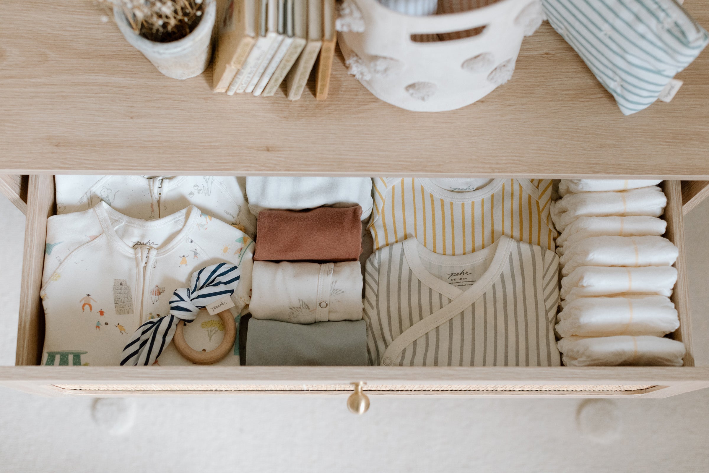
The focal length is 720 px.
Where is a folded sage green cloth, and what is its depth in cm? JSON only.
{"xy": [305, 343], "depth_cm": 87.8}
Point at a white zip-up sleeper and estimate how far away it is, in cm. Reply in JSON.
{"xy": [130, 281], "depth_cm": 89.0}
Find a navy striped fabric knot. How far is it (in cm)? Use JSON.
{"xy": [180, 310], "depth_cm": 86.1}
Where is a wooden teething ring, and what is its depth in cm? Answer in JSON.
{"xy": [213, 352], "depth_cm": 87.3}
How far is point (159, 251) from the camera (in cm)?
89.8
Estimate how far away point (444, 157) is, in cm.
74.3
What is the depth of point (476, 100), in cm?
75.2
